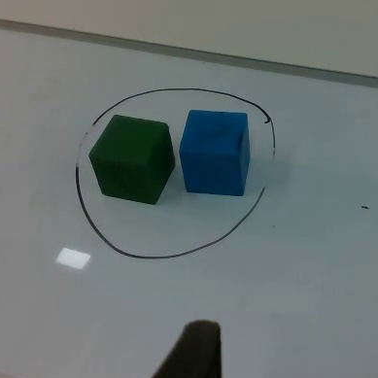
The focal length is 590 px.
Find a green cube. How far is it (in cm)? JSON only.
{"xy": [131, 157], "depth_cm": 45.8}
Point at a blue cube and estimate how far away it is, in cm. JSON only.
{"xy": [215, 152], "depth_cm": 45.3}
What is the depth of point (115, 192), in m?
0.489
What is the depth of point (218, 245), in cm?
46.1
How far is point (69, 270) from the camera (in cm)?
45.4
